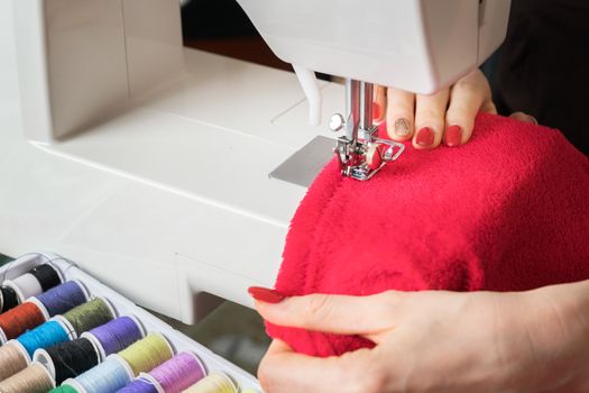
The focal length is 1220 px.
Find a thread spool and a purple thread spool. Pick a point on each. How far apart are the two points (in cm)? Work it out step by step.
Thread spool: at (68, 358), depth ≈ 51.1 cm
Purple thread spool: at (117, 335), depth ≈ 52.5 cm
Offset in the image plane ≈ 2.0 cm
Depth offset = 52.5 - 51.1 = 1.4 cm
Distance = sqrt(offset in the image plane^2 + depth offset^2) = sqrt(2.0^2 + 1.4^2) = 2.4 cm
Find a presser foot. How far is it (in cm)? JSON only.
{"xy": [366, 156], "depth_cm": 45.1}
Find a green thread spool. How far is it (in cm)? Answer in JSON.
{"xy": [147, 354], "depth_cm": 51.6}
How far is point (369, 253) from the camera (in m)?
0.407
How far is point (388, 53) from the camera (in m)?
0.430
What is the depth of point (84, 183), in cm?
54.1
